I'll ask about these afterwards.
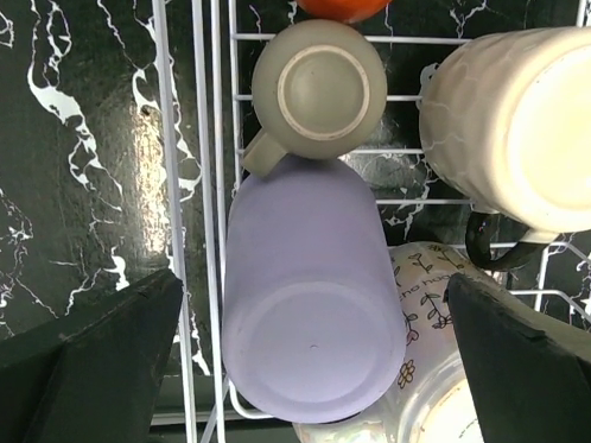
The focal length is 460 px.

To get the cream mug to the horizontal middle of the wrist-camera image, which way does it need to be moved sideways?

left

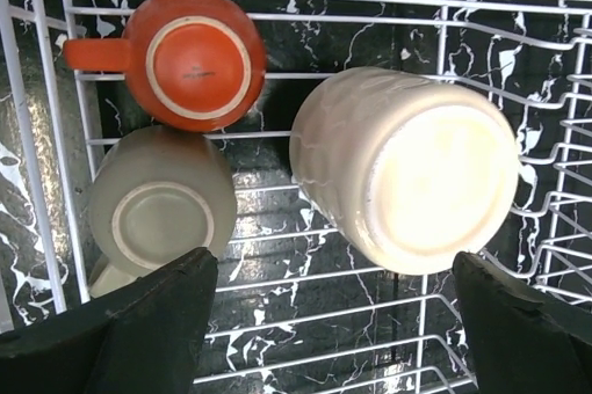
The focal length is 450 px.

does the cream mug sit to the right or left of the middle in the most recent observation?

right

